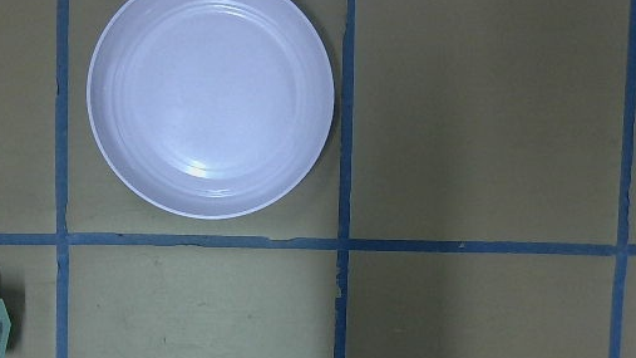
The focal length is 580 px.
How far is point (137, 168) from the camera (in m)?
0.49
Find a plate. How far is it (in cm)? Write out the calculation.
Position in the image: (210, 88)
Endpoints: (87, 94), (333, 94)
Size in pixels = 333 - 87 = 246 px
Real size ≈ 20.2 cm
Depth = focal length · real size / size in pixels = 580 · 20.2 / 246 = 47.6 cm
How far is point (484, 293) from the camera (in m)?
0.51
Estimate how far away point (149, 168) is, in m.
0.49
